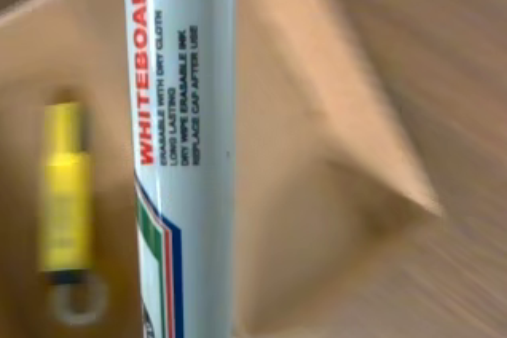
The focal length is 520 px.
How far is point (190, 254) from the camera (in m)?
0.071
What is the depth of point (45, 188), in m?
0.356
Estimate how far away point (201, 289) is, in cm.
7.3
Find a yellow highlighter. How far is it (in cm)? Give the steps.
Position in the image: (78, 300)
Endpoints: (52, 103), (78, 323)
Apparent span = sqrt((78 - 52)^2 + (323 - 103)^2) = 222 px
Actual span: about 14.9 cm
Depth = focal length * actual span / apparent span = 520 * 14.9 / 222 = 34.9 cm
